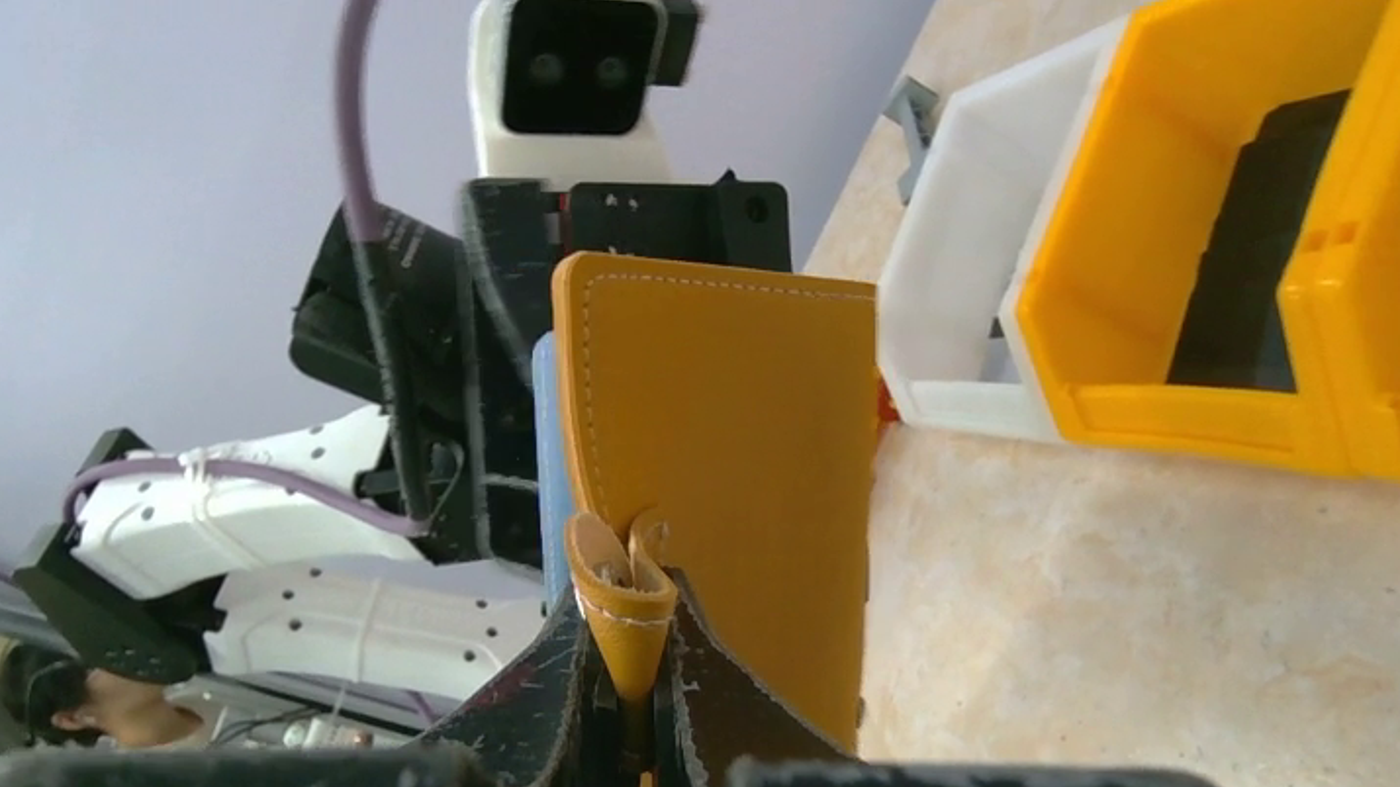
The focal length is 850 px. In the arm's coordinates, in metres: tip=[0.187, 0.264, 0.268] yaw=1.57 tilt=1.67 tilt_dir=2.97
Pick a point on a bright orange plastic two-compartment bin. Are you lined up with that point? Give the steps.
Bright orange plastic two-compartment bin: at (1387, 275)
Going straight down, the gripper lands at: (787, 642)
Gap right in the image ≈ 0.110 m
Gap up in the image ≈ 0.116 m
Image right, in the arm's axes = (cos(yaw), sin(yaw)) = (cos(1.57), sin(1.57)) = (0.001, 1.000)
Image up, in the arm's axes = (-sin(yaw), cos(yaw)) = (-1.000, 0.001)
Move = gap right × image right + gap up × image up = 0.110 × (0.001, 1.000) + 0.116 × (-1.000, 0.001) = (-0.116, 0.110) m
New position = tip + move = (0.187, 0.264) + (-0.116, 0.110) = (0.071, 0.374) m
Distance to move = √((-0.116)² + 0.110²) = 0.160 m
Lined up (within 0.02 m)? 0.160 ≥ 0.02, so no
